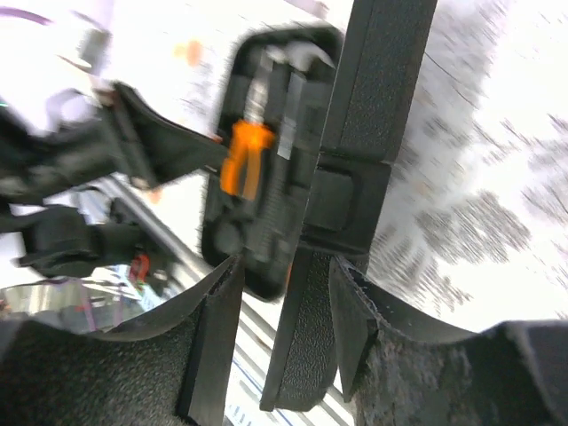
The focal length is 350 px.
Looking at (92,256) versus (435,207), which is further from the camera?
(92,256)

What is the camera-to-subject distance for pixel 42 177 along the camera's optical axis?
308mm

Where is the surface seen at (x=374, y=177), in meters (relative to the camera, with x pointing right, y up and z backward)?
(0.040, 0.018, -0.157)

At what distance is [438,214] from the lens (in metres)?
0.263

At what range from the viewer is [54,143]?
0.308 meters

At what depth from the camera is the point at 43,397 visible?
3.3 cm

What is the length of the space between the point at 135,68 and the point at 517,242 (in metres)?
0.561

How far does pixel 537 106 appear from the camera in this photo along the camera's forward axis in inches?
8.82

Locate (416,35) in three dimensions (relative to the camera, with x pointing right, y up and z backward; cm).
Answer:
(5.5, 7.7, -14.6)

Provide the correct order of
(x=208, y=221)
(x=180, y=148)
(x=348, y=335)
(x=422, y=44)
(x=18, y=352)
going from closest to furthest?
(x=18, y=352), (x=348, y=335), (x=422, y=44), (x=180, y=148), (x=208, y=221)

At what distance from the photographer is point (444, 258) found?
0.261 meters

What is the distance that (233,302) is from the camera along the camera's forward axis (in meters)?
0.116

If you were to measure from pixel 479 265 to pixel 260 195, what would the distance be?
0.202 meters

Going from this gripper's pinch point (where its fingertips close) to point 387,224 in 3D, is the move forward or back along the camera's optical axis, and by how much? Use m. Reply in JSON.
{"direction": "forward", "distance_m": 0.140}

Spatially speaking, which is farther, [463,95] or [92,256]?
[92,256]

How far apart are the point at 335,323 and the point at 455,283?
0.176m

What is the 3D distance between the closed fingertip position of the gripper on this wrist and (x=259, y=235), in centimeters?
20.5

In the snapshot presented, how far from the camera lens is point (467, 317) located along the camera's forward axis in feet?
0.824

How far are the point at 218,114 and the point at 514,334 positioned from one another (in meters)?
0.375

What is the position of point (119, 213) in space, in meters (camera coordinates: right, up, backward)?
(-0.271, 0.006, -0.559)

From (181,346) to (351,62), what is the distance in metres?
0.137

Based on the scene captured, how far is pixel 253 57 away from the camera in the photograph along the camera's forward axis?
35.9 centimetres

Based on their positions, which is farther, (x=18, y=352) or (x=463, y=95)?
(x=463, y=95)

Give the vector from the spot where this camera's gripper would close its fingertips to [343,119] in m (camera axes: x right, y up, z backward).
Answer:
(0.026, 0.062, -0.007)

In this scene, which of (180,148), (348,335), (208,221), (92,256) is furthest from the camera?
(92,256)

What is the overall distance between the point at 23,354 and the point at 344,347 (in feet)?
0.278

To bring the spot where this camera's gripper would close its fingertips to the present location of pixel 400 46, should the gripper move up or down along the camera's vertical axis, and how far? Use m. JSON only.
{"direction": "up", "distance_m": 0.092}
